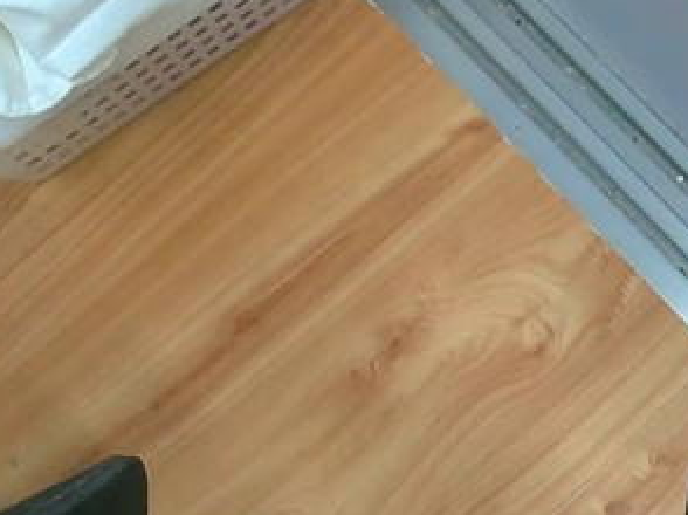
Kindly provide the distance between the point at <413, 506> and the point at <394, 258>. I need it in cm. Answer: 11.2 cm
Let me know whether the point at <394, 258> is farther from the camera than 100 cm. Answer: no
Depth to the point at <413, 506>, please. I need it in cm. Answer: 38.6 cm
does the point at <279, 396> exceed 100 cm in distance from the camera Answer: no
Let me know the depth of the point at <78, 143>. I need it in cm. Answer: 44.0 cm
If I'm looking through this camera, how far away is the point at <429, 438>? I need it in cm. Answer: 39.3 cm
